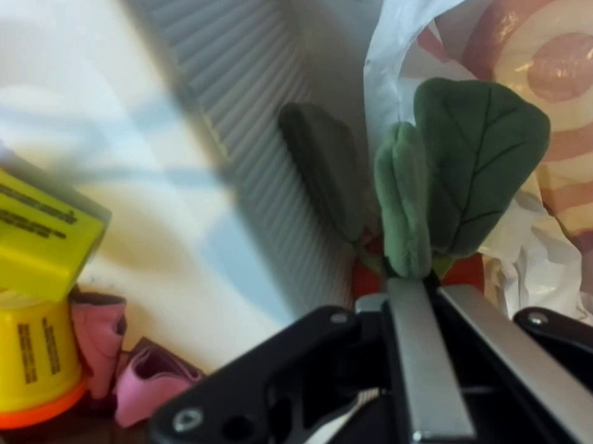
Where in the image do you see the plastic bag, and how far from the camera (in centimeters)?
[545, 259], 25.3 centimeters

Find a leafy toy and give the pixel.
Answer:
[452,179]

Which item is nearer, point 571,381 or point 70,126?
point 571,381

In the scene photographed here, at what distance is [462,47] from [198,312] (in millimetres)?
221

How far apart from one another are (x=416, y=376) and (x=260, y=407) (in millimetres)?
30

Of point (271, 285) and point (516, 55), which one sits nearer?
point (271, 285)

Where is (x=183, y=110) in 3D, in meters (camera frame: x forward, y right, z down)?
(0.164, -0.040, -0.040)

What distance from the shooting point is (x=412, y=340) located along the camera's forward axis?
0.327 feet

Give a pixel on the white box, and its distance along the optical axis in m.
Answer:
(174, 259), 0.208 m

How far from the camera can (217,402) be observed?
8.5 centimetres

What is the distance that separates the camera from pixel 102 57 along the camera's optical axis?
158 millimetres

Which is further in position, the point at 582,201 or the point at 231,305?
the point at 582,201

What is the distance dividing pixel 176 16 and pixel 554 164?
10.39 inches

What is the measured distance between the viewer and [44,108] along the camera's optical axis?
0.581ft

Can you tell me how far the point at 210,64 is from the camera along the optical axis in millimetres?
180

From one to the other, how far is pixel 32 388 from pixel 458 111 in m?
0.222

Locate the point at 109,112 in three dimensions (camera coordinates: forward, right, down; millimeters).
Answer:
(170, -68, -40)

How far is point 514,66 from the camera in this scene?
0.906ft

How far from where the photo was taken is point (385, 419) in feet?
0.276

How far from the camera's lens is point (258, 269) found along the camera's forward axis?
0.647ft
